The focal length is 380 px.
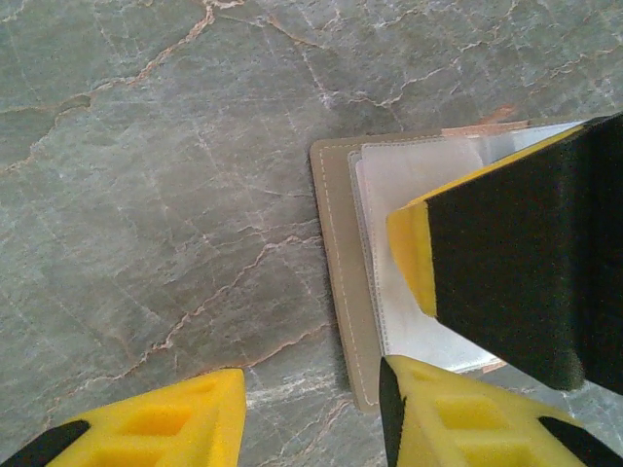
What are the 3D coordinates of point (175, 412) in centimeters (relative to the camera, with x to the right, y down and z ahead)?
(-2.5, 3.3, 7.2)

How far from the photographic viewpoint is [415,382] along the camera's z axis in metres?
0.08

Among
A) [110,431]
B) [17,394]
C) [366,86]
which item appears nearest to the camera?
[110,431]

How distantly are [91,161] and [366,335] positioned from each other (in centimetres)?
11.9

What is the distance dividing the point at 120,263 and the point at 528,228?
0.401ft

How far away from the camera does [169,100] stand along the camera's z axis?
135 millimetres

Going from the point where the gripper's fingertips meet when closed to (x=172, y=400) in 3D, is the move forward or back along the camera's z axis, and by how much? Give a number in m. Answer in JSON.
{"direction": "back", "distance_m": 0.021}

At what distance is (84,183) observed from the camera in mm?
127

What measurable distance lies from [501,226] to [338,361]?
0.09 meters

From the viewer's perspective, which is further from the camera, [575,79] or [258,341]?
[575,79]

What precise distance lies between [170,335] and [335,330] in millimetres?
61

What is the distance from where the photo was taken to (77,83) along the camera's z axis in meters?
0.13

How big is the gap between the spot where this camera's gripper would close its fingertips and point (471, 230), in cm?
5.3

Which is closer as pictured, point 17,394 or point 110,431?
point 110,431

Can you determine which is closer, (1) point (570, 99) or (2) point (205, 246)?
(2) point (205, 246)

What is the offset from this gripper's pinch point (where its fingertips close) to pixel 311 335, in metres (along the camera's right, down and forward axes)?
(0.001, 0.004, 0.054)

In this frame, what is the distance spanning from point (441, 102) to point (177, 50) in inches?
4.23

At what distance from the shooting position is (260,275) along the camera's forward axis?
14.3 centimetres

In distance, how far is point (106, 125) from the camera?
0.13 meters

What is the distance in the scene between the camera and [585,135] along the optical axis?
7.5 cm

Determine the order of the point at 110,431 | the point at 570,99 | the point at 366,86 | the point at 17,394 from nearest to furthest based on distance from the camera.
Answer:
the point at 110,431 → the point at 17,394 → the point at 366,86 → the point at 570,99

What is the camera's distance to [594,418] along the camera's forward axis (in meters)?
0.18

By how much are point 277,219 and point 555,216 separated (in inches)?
3.56

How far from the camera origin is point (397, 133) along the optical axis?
157 mm

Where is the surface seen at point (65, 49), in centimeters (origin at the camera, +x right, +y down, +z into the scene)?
(-8.0, -6.2, 12.6)

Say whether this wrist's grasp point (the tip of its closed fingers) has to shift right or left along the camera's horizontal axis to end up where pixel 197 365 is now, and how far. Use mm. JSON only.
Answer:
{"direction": "left", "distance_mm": 40}

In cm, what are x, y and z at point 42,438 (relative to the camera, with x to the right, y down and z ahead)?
(-4.3, 3.3, 6.2)
